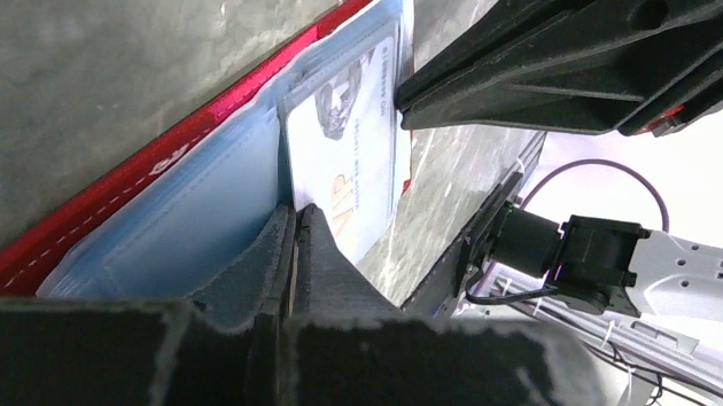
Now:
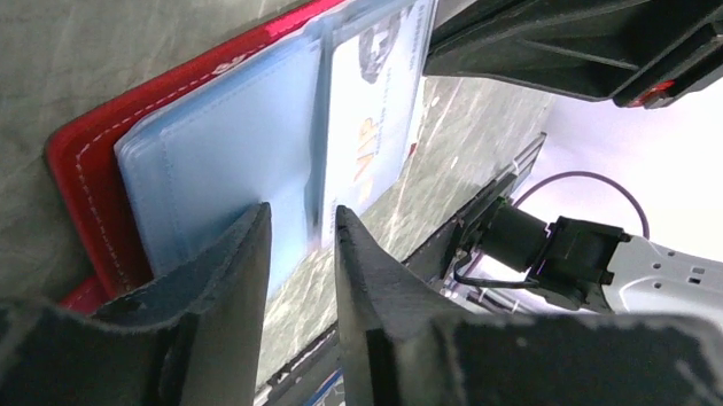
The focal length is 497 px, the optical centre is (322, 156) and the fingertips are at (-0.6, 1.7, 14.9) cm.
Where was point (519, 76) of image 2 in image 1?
[510, 118]
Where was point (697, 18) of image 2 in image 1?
[707, 46]
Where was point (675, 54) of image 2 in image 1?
[684, 82]
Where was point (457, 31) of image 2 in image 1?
[433, 81]
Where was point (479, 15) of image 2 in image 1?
[456, 60]
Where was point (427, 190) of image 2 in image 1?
[422, 226]
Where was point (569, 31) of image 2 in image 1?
[561, 69]
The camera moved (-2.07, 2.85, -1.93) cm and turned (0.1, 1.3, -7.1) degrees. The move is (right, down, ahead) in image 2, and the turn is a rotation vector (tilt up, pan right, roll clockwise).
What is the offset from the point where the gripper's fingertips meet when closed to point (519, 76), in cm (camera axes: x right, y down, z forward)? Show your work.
Same point in image 1: (510, 118)
Lens distortion: small
Corrected for the turn = (510, 118) rotated by (-0.1, -1.3, 7.1) degrees = (500, 142)
Parallax in y = 142 - 76 = 66 px
Pixels from centre = 142 - 156 = -14 px
Depth = (focal length * move down - pixels from centre * move ahead) / parallax = (497 * 2.85 - (-14) * (-1.93)) / 66 = (1416.45 - 27.02) / 66 = 1389.43 / 66 = 21.1 cm
Right of the camera = (x - centre x) * depth / focal length = (519 - 322) * 21.1 / 497 = 8.4 cm
Down from the camera = (y - centre y) * depth / focal length = (76 - 156) * 21.1 / 497 = -3.4 cm
Offset = (right, down, depth) - fingertips = (8.4, -3.4, 21.1) - (-0.6, 1.7, 14.9) = (9.0, -5.1, 6.2) cm
Between the fingers? no
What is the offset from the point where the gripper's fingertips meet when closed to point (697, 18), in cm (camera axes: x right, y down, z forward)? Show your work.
Same point in image 1: (707, 46)
Lens distortion: small
Corrected for the turn = (707, 46) rotated by (-0.1, -1.3, 7.1) degrees = (699, 96)
Parallax in y = 96 - 18 = 78 px
Pixels from centre = 96 - 156 = -60 px
Depth = (focal length * move down - pixels from centre * move ahead) / parallax = (497 * 2.85 - (-60) * (-1.93)) / 78 = (1416.45 - 115.8) / 78 = 1300.65 / 78 = 16.7 cm
Right of the camera ≈ 12.8 cm
Down from the camera ≈ -4.7 cm
Offset = (right, down, depth) - fingertips = (12.8, -4.7, 16.7) - (-0.6, 1.7, 14.9) = (13.4, -6.4, 1.8) cm
Between the fingers? no
